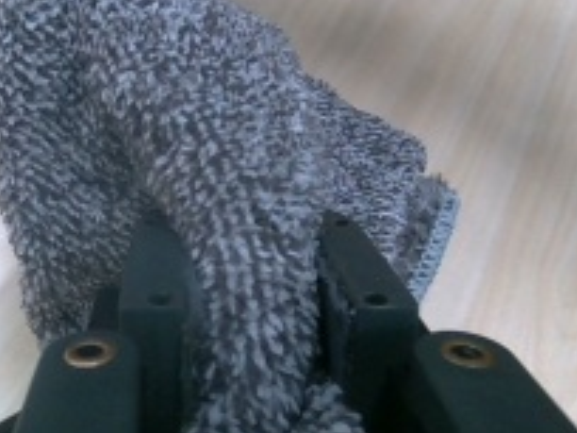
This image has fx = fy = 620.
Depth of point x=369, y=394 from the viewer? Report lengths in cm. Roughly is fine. about 8 cm
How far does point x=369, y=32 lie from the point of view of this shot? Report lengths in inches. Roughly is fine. about 11 in
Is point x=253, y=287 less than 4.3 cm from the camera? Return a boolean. false
